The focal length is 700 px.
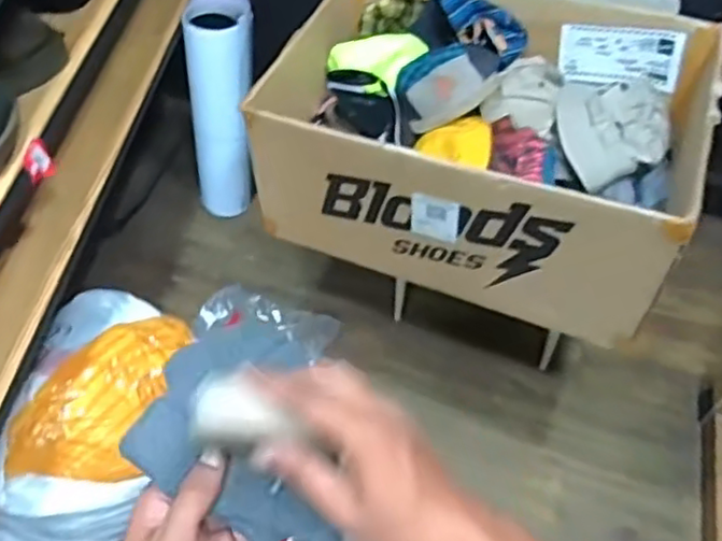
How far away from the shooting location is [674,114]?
4.340 feet

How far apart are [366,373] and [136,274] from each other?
693 mm

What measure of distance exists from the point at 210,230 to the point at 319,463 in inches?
64.50

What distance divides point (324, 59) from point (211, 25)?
13.41 inches

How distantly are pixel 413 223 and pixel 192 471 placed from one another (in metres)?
0.82

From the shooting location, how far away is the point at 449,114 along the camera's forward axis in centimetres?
126.1

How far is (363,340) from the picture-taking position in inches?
65.85

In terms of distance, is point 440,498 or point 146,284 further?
point 146,284

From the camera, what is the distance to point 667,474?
1.65 meters

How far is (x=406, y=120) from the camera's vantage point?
4.202ft

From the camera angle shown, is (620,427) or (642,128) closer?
(642,128)

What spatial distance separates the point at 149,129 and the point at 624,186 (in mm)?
1306

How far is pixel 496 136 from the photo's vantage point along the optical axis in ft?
4.02

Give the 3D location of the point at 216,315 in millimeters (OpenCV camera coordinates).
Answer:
(-371, 109, 1766)

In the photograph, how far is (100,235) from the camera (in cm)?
185.2

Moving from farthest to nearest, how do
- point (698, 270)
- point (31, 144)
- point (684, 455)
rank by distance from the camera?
point (698, 270) → point (684, 455) → point (31, 144)

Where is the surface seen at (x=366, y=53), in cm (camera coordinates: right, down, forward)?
(0.7, -42.6, 134.1)

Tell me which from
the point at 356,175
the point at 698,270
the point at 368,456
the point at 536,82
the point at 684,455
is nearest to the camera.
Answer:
the point at 368,456

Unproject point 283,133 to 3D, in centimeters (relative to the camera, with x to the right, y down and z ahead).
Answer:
(-13.4, -23.4, 116.6)

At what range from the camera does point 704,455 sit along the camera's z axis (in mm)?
1612

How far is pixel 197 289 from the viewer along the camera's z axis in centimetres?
186.1

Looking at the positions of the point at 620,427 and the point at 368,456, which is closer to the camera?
the point at 368,456

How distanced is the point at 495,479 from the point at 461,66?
0.86 metres
